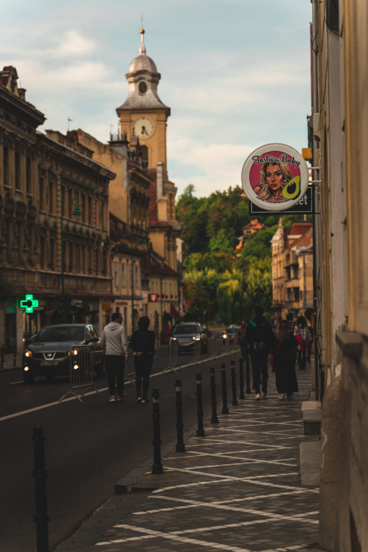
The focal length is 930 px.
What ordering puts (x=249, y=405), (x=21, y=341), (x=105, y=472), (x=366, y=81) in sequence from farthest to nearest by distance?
(x=21, y=341), (x=249, y=405), (x=105, y=472), (x=366, y=81)

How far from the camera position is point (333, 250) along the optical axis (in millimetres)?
8992

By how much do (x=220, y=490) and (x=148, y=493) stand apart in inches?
26.8

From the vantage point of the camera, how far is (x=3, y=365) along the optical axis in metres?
36.9

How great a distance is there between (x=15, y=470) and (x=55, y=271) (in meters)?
48.3

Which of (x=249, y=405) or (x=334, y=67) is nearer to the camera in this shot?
(x=334, y=67)

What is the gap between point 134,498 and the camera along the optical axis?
855 centimetres

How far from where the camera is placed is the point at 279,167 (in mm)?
11430

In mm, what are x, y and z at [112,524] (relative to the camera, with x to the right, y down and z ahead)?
(-565, 1977, 7387)

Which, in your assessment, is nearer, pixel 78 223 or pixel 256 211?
pixel 256 211

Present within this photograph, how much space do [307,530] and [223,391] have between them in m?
10.1

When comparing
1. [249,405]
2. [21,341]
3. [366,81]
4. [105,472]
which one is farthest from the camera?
[21,341]

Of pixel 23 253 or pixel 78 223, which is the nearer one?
pixel 23 253

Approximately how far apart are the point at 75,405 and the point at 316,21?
30.8ft

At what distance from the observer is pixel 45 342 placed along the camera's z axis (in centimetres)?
2700

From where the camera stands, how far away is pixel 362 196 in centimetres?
397

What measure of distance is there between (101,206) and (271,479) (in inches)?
2496

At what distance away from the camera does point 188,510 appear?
7.79m

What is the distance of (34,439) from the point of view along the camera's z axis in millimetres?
5918

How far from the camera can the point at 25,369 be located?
26312 mm

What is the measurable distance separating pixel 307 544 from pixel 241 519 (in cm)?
110

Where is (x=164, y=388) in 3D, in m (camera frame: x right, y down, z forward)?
(-0.52, 2.92, 24.05)

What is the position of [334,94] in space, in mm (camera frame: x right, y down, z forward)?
(1313, -1584, 8117)
